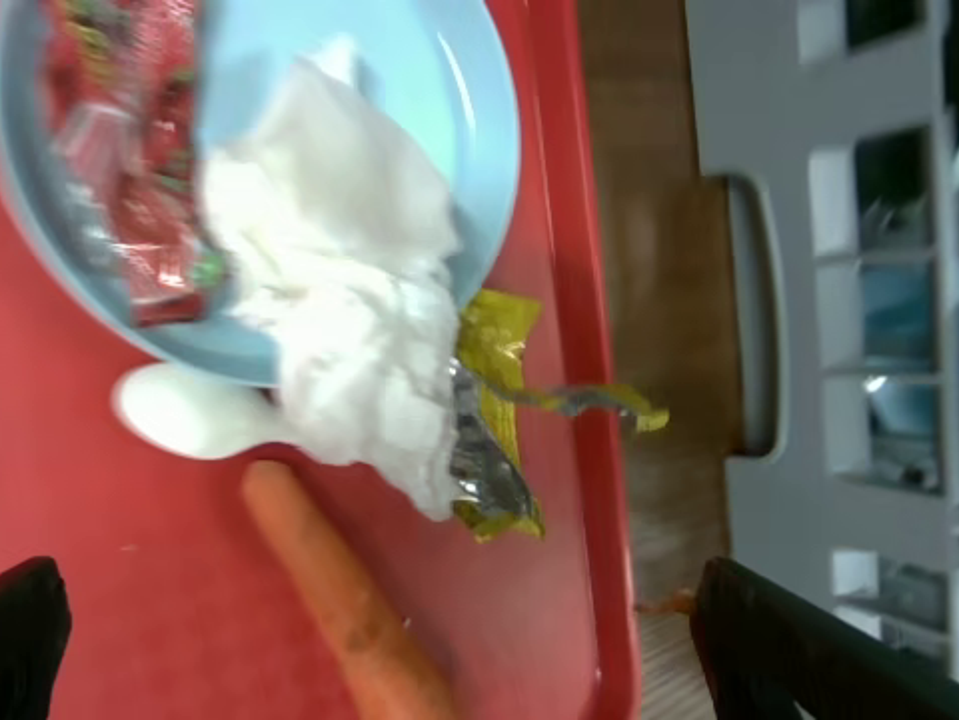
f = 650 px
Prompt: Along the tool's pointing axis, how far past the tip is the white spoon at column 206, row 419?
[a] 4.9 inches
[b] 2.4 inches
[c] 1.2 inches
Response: [a] 4.9 inches

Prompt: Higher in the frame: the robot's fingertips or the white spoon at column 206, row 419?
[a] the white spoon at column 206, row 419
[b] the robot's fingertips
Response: [a] the white spoon at column 206, row 419

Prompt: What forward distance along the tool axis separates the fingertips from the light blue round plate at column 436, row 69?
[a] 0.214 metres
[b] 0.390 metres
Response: [a] 0.214 metres

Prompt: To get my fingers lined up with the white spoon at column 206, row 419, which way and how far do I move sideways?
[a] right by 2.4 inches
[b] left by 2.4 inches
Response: [b] left by 2.4 inches

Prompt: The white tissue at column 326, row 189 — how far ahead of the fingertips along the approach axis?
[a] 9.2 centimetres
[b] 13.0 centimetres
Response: [b] 13.0 centimetres

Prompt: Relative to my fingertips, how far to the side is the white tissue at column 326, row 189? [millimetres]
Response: left by 18 millimetres

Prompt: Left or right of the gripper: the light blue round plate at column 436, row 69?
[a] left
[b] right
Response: [b] right

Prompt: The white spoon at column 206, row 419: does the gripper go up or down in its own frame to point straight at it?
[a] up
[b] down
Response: [b] down

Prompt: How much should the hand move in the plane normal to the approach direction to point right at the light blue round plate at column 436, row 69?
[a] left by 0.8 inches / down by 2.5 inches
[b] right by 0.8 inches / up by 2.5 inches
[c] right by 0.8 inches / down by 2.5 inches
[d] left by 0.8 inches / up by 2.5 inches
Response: [b] right by 0.8 inches / up by 2.5 inches

